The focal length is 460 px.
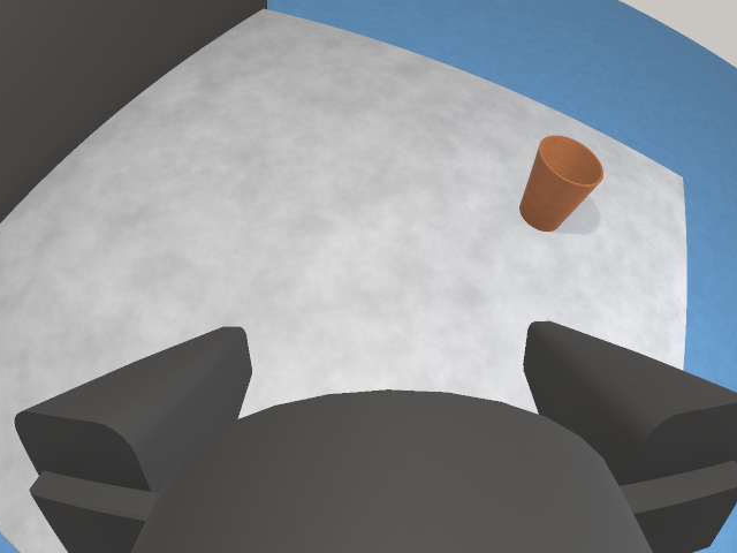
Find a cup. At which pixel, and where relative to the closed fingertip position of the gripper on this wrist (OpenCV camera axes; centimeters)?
(554, 190), offset (20.4, -11.6, 36.9)

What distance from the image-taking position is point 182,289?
45.5 centimetres

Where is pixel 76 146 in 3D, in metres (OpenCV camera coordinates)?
(-0.415, -0.183, 0.550)

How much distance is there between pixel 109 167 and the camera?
0.535m

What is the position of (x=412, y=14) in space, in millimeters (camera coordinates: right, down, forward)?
(248, -1503, 2359)

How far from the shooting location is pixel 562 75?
2.204 m

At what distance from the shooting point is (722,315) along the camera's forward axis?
1455mm

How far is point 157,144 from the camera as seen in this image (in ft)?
1.852

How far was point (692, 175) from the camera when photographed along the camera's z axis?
1.911m

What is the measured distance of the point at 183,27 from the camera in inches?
24.86

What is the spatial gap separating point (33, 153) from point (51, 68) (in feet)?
0.371

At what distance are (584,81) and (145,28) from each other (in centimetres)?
235.9

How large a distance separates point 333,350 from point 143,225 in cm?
26.8

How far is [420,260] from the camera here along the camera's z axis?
1.664 feet
